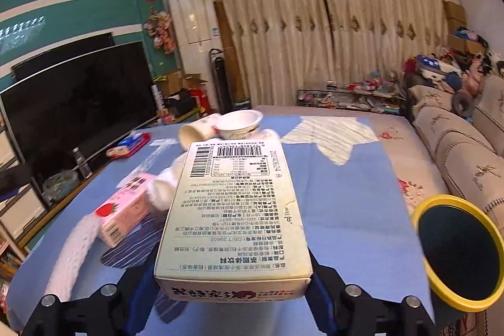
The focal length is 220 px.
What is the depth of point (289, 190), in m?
0.125
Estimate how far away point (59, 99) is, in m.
1.207
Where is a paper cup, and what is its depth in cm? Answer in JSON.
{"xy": [199, 130], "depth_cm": 41.6}
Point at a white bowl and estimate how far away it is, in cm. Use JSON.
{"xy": [247, 127], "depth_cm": 39.4}
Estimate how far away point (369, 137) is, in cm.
37.0
